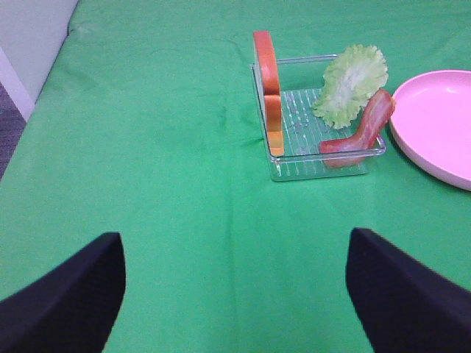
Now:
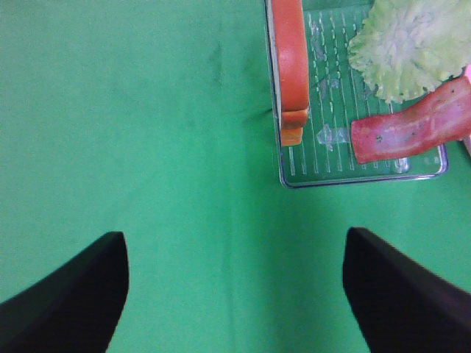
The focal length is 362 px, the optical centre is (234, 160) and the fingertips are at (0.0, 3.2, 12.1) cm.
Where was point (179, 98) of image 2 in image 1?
[195, 135]
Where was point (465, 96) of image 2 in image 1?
[382, 97]
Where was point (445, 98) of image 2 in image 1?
[373, 105]
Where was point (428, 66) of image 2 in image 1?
[360, 95]
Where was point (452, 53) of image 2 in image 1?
[372, 85]
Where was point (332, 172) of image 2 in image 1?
[309, 174]
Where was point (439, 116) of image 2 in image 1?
[372, 118]
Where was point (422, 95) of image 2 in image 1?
[360, 111]
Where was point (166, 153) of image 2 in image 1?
[185, 165]
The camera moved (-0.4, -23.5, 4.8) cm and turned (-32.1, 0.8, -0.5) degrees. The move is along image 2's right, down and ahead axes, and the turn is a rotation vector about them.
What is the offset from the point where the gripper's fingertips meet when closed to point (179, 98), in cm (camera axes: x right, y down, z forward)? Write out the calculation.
Same point in image 1: (195, 135)
Lens distortion: small
Without the rotation = (195, 135) rotated by (32.1, -0.8, 0.5) degrees = (181, -104)
Shift in y = -104 - 98 = -202 px
Pixels from centre = -104 - 160 = -264 px
Depth = (focal length × move down - pixels from centre × move ahead) / shift = (362 × (-23.5) - (-264) × 4.8) / (-202) = (-8507 - (-1267.2)) / (-202) = -7239.8 / (-202) = 35.8 cm
Right of the camera = (x - centre x) × depth / focal length = (179 - 234) × 35.8 / 362 = -5.4 cm
Down from the camera = (y - centre y) × depth / focal length = (98 - 160) × 35.8 / 362 = -6.1 cm
Offset = (right, down, depth) - fingertips = (-5.4, -6.1, 35.8) - (0.0, 3.2, 12.1) = (-5.4, -9.3, 23.7) cm
Between the fingers? no
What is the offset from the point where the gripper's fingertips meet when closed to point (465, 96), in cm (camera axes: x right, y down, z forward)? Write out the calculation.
Same point in image 1: (382, 97)
Lens distortion: small
Without the rotation = (382, 97) rotated by (32.1, -0.8, 0.5) degrees = (424, -162)
Shift in y = -162 - 96 = -258 px
Pixels from centre = -162 - 160 = -322 px
Depth = (focal length × move down - pixels from centre × move ahead) / shift = (362 × (-23.5) - (-322) × 4.8) / (-258) = (-8507 - (-1545.6)) / (-258) = -6961.4 / (-258) = 27.0 cm
Right of the camera ≈ 17.0 cm
Down from the camera ≈ -4.7 cm
Offset = (right, down, depth) - fingertips = (17.0, -4.7, 27.0) - (0.0, 3.2, 12.1) = (17.0, -7.9, 14.9) cm
Between the fingers? no
